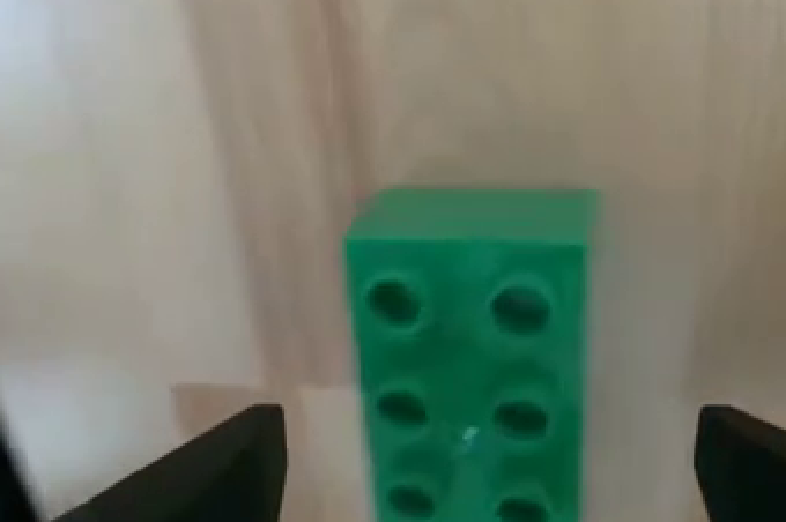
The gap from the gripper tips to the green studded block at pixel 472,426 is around 1 cm.
